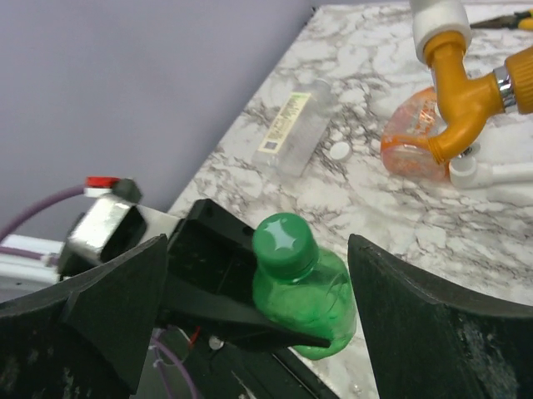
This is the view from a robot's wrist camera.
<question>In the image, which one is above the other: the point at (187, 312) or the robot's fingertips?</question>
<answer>the robot's fingertips</answer>
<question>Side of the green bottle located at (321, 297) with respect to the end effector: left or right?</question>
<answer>right</answer>
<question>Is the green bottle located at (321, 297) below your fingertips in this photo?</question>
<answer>yes</answer>
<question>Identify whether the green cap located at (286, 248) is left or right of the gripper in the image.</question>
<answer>right</answer>
